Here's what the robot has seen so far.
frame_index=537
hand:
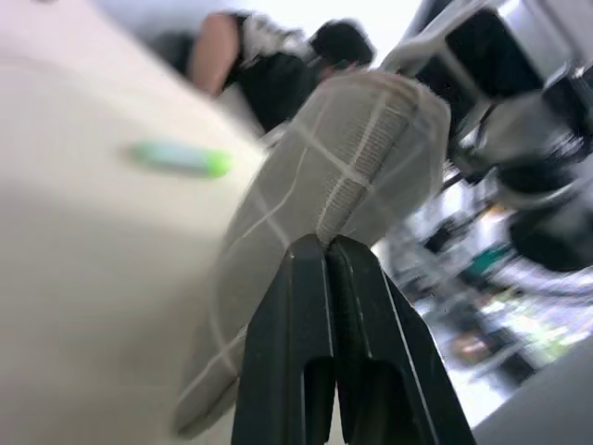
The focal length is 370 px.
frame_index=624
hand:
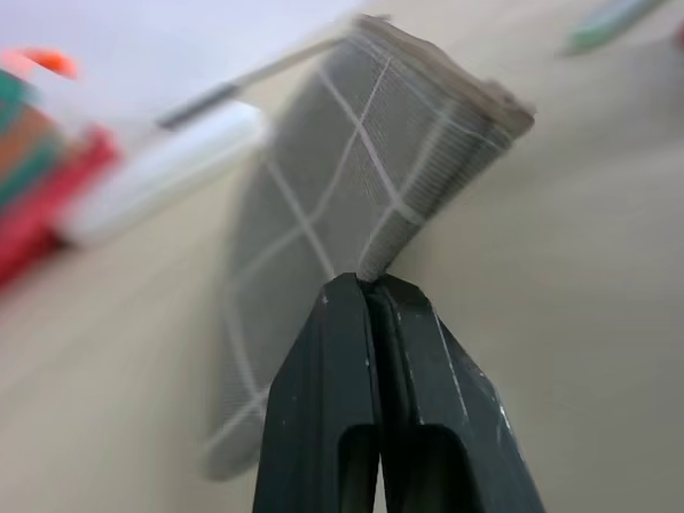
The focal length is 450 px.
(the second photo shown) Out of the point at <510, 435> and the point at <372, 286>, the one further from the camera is the point at <372, 286>.
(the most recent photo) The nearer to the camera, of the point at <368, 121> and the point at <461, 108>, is the point at <461, 108>.
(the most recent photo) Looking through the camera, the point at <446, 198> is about 85 millimeters away.
